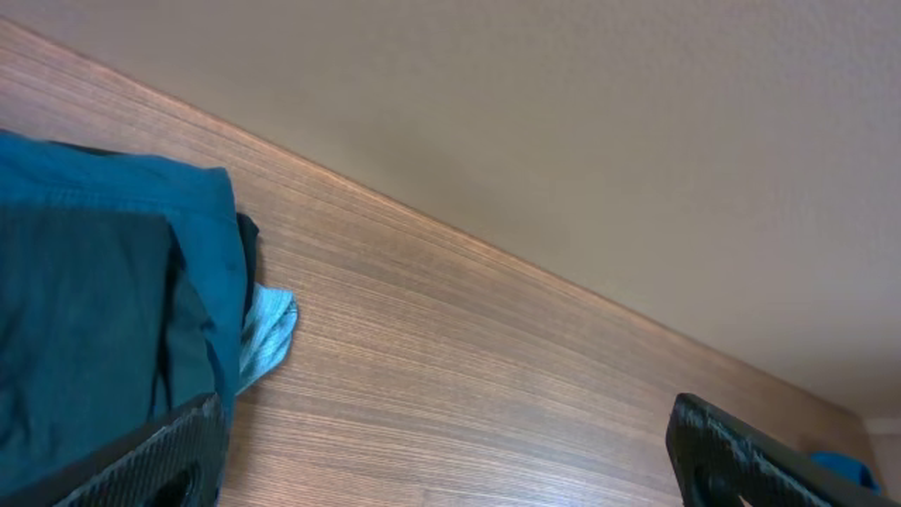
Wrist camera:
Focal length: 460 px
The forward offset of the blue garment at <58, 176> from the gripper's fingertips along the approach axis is 0.195 m.
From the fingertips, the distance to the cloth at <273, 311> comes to 0.305 m.
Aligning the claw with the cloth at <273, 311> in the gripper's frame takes 0.142 m to the left and 0.130 m down.
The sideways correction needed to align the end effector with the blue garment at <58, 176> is 0.238 m to the left.
